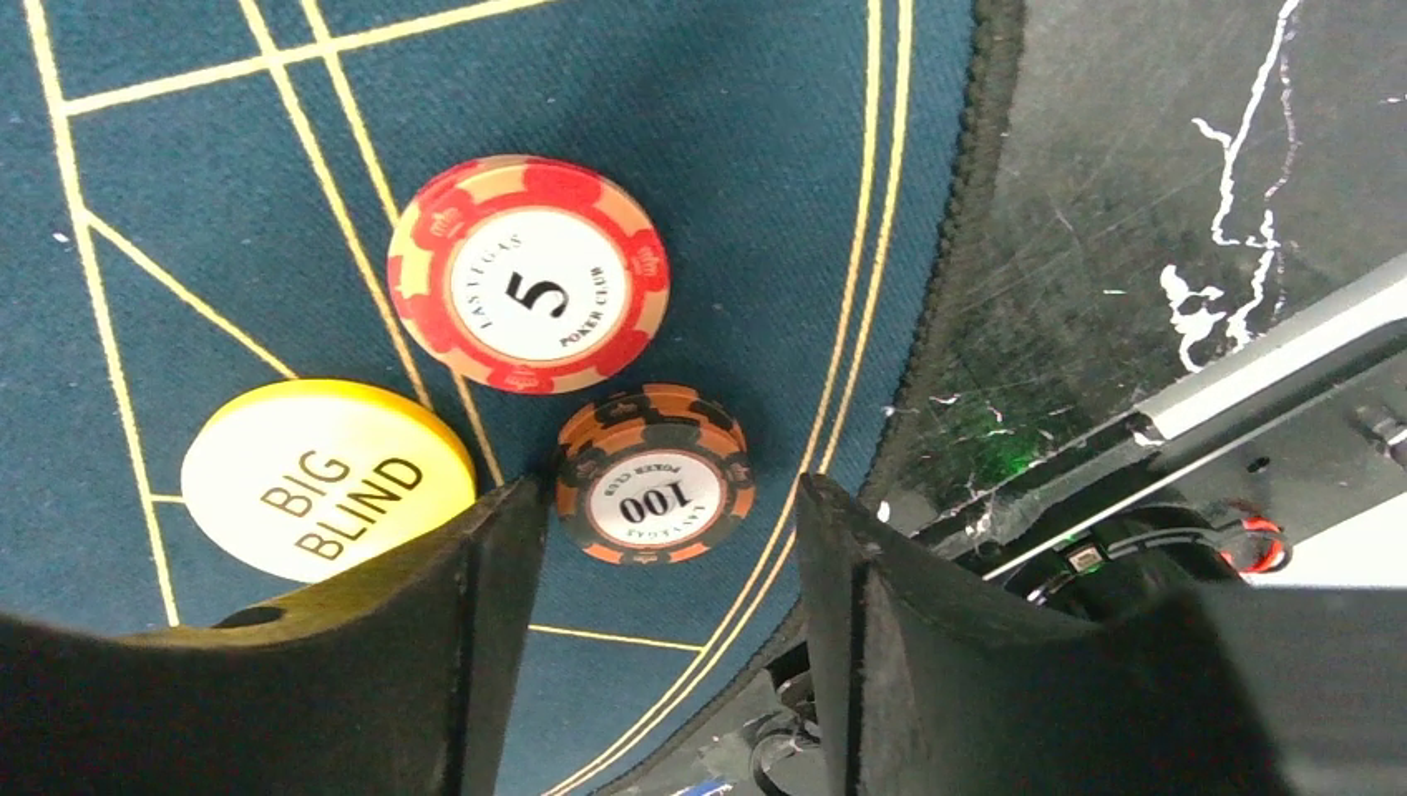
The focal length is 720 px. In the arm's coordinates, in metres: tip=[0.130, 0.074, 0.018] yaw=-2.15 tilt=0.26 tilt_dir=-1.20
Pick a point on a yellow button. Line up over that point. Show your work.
Yellow button: at (324, 471)
Where the gripper would land: (666, 490)
Offset right in the image: about -0.063 m
Offset up in the image: about 0.016 m
Image right, in the arm's axes = (cos(yaw), sin(yaw)) = (cos(-2.15), sin(-2.15)) = (-0.547, -0.837)
Image up, in the arm's axes = (-sin(yaw), cos(yaw)) = (0.837, -0.547)
Move = offset right * image right + offset up * image up = -0.063 * (-0.547, -0.837) + 0.016 * (0.837, -0.547) = (0.048, 0.044) m
New position = tip + move = (0.130, 0.074) + (0.048, 0.044) = (0.178, 0.118) m
Distance to move = sqrt(0.048^2 + 0.044^2) = 0.065 m
Lined up before the move (within 0.02 m)? 0.065 >= 0.02, so no
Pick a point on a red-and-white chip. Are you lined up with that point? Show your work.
Red-and-white chip: at (530, 266)
Where the gripper would land: (666, 490)
Offset right in the image: about -0.020 m
Offset up in the image: about 0.056 m
Image right, in the arm's axes = (cos(yaw), sin(yaw)) = (cos(-2.15), sin(-2.15)) = (-0.547, -0.837)
Image up, in the arm's axes = (-sin(yaw), cos(yaw)) = (0.837, -0.547)
Move = offset right * image right + offset up * image up = -0.020 * (-0.547, -0.837) + 0.056 * (0.837, -0.547) = (0.058, -0.014) m
New position = tip + move = (0.130, 0.074) + (0.058, -0.014) = (0.188, 0.060) m
Distance to move = sqrt(0.058^2 + (-0.014)^2) = 0.060 m
Lined up (within 0.02 m)? 0.060 >= 0.02, so no
